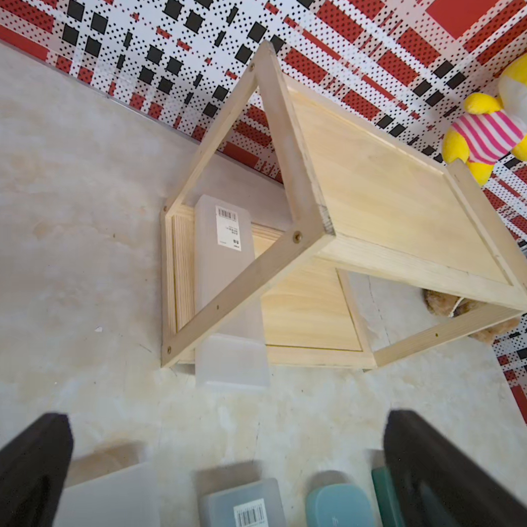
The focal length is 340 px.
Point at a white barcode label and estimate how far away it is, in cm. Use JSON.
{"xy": [229, 238], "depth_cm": 40.7}
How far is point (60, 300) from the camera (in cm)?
31.7
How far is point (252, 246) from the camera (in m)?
0.42
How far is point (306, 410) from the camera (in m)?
0.40
